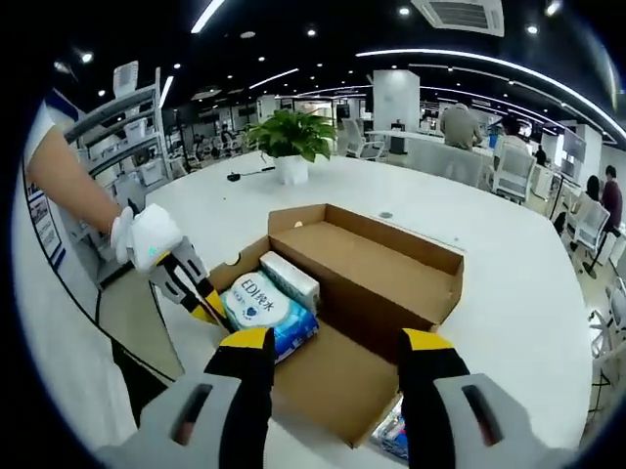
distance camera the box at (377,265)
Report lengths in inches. About 11.9 inches
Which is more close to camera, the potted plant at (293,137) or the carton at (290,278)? The carton
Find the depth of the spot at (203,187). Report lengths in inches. About 39.0 inches
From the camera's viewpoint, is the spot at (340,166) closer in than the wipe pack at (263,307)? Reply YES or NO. NO
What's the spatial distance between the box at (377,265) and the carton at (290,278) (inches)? About 5.1 inches
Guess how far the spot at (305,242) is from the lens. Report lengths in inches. About 13.3 inches
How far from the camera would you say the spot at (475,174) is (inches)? About 37.4 inches
